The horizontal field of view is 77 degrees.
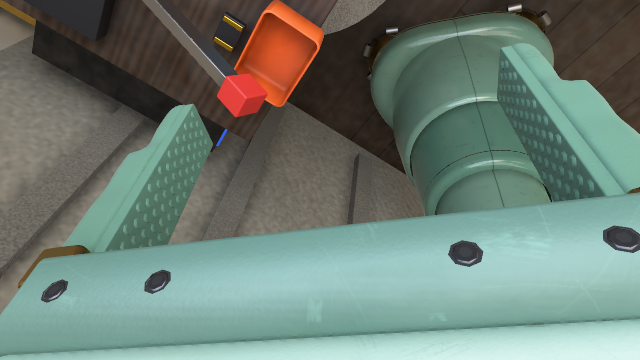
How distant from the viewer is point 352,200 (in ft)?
3.95

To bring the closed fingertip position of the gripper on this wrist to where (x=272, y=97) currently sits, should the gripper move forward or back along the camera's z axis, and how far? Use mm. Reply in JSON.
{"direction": "forward", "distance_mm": 407}

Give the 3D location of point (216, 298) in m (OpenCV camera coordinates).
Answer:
(-0.016, 0.019, 0.063)

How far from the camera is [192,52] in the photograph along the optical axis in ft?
1.27

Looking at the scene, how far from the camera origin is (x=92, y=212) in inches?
4.37

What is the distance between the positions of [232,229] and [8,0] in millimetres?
536

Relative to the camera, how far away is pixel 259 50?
553mm

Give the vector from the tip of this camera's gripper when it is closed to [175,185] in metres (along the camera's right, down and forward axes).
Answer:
(-0.056, 0.031, -0.016)

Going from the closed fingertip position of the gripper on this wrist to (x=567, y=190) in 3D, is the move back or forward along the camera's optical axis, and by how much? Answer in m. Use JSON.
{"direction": "back", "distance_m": 0.056}

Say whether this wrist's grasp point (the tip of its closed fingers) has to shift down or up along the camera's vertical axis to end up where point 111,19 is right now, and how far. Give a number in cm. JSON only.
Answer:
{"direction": "up", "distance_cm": 19.4}

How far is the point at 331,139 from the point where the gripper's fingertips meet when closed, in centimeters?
125.2

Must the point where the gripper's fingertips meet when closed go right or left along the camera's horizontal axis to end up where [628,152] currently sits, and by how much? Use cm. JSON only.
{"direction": "right", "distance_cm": 5.6}

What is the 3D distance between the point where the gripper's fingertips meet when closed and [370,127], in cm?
135.1

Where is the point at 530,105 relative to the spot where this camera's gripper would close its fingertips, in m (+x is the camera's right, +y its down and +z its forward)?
(0.050, 0.009, -0.040)

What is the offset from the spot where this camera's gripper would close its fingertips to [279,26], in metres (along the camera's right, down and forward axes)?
(-0.061, -0.174, 0.379)

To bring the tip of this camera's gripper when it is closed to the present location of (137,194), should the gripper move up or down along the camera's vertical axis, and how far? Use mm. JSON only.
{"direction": "down", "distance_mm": 34}

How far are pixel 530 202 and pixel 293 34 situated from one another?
0.45 metres

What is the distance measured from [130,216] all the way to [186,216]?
0.80 metres

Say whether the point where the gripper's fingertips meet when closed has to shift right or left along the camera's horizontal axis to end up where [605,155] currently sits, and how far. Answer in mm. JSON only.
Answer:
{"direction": "right", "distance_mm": 52}

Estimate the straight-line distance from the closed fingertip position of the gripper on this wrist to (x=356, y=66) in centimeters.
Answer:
124.7
